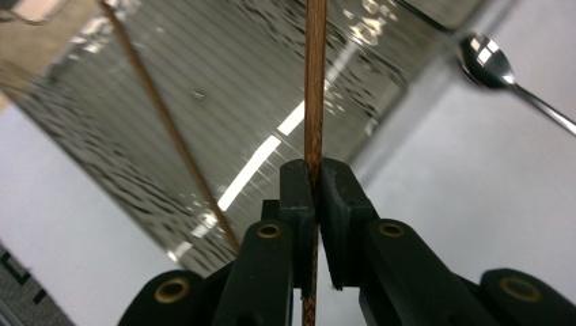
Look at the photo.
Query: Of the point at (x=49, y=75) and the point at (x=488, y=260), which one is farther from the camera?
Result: the point at (x=49, y=75)
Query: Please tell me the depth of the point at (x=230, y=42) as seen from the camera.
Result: 25.0 cm.
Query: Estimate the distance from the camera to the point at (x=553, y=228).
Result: Approximately 20.7 cm.
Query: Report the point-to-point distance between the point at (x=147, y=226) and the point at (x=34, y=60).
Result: Around 17.2 cm.
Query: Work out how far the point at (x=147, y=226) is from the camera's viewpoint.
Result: Depth: 23.3 cm.
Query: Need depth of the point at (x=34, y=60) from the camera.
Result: Close to 24.7 cm.
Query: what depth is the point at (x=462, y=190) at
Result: 21.7 cm.
